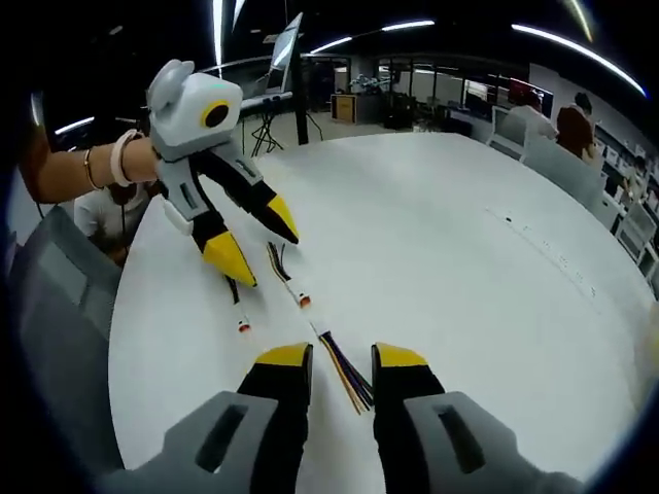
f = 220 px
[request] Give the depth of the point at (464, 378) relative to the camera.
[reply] about 0.123 m
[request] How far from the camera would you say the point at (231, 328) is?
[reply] about 0.163 m
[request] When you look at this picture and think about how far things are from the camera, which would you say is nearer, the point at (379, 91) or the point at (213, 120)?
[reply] the point at (213, 120)
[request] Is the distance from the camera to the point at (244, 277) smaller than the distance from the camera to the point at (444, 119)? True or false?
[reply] true
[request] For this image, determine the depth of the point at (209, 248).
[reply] about 0.141 m
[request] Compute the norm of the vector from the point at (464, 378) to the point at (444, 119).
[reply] about 4.775 m
